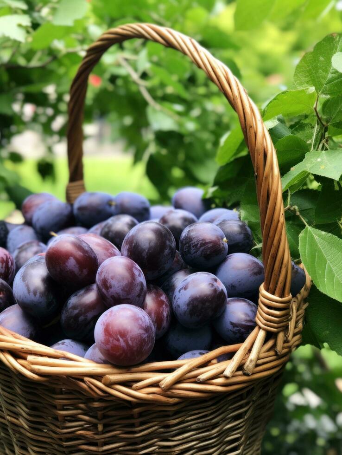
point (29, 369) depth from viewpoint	49.1 centimeters
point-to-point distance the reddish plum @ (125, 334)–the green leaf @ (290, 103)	24.7 centimeters
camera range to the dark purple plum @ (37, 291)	53.6 centimeters
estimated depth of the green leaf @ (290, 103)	57.0 centimeters
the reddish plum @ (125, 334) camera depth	48.4 centimeters
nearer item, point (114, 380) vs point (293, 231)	point (114, 380)
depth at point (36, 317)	55.1 centimeters
